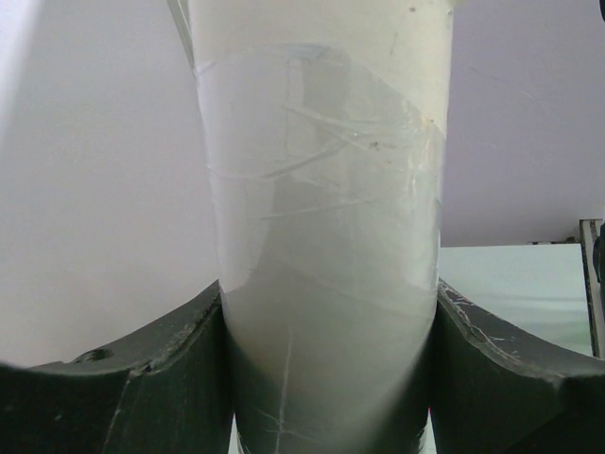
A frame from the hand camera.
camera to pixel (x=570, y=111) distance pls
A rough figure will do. Depth: 62 centimetres.
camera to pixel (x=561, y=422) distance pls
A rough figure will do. Depth: 5 centimetres.
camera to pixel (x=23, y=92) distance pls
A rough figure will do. Depth: 66 centimetres.
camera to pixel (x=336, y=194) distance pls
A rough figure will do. Depth: 8 centimetres.
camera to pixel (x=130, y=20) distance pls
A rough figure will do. Depth: 80 centimetres.
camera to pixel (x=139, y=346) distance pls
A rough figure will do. Depth: 8 centimetres.
